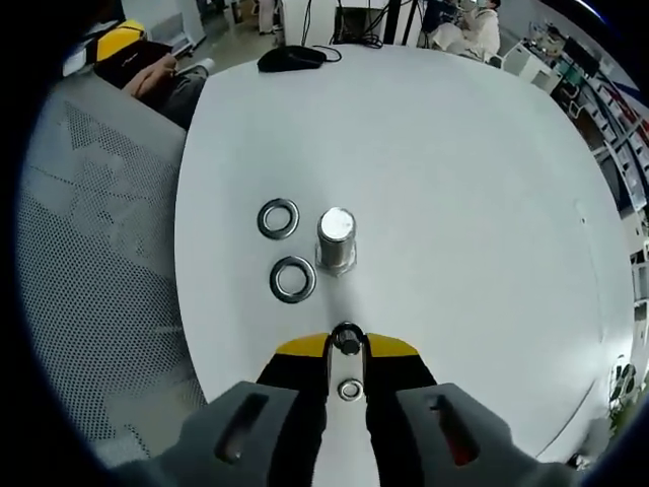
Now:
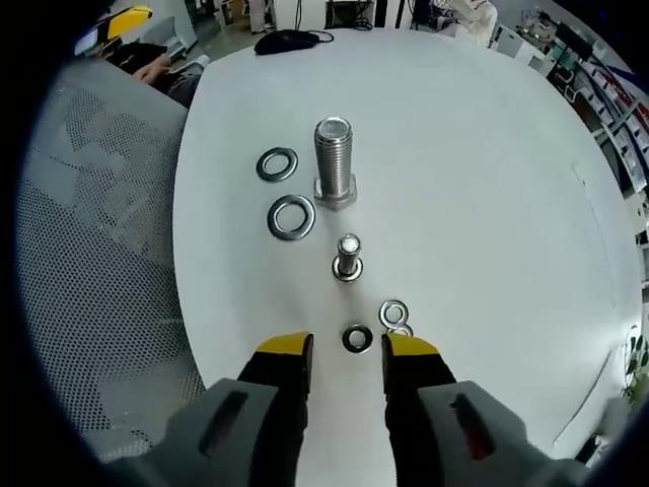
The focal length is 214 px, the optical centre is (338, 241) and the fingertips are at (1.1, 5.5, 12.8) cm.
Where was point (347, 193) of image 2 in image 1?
[347, 263]
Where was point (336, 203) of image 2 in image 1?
[336, 272]
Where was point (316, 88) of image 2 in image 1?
[321, 122]
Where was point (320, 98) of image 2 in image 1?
[326, 133]
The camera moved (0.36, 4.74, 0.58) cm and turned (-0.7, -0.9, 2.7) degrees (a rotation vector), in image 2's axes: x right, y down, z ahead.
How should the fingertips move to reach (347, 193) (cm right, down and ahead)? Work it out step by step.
Same point in image 1: (347, 263)
Lens distortion: small
Corrected for the turn = (347, 263) rotated by (0.7, 0.9, -2.7) degrees = (351, 260)
Parallax in y = 260 - 193 = 67 px
Pixels from centre = 260 - 241 = 19 px
Depth = (focal length * move down - pixels from centre * move ahead) / parallax = (214 * 4.74 - 19 * 0.58) / 67 = (1014.36 - 11.02) / 67 = 1003.34 / 67 = 15.0 cm
Right of the camera = (x - centre x) * depth / focal length = (347 - 338) * 15.0 / 214 = 0.6 cm
Down from the camera = (y - centre y) * depth / focal length = (193 - 241) * 15.0 / 214 = -3.4 cm
From the fingertips = (right, down, depth) - fingertips = (0.6, -3.4, 15.0) - (1.1, 5.5, 12.8) = (-0.5, -8.9, 2.2) cm
Between the fingers? no
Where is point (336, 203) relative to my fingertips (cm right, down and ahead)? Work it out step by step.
Same point in image 1: (336, 272)
Lens distortion: small
Corrected for the turn = (336, 272) rotated by (0.7, 0.9, -2.7) degrees = (341, 269)
Parallax in y = 269 - 203 = 66 px
Pixels from centre = 269 - 241 = 28 px
Depth = (focal length * move down - pixels from centre * move ahead) / parallax = (214 * 4.74 - 28 * 0.58) / 66 = (1014.36 - 16.24) / 66 = 998.12 / 66 = 15.1 cm
Right of the camera = (x - centre x) * depth / focal length = (336 - 338) * 15.1 / 214 = -0.1 cm
Down from the camera = (y - centre y) * depth / focal length = (203 - 241) * 15.1 / 214 = -2.7 cm
From the fingertips = (right, down, depth) - fingertips = (-0.1, -2.7, 15.1) - (1.1, 5.5, 12.8) = (-1.2, -8.2, 2.3) cm
Between the fingers? no
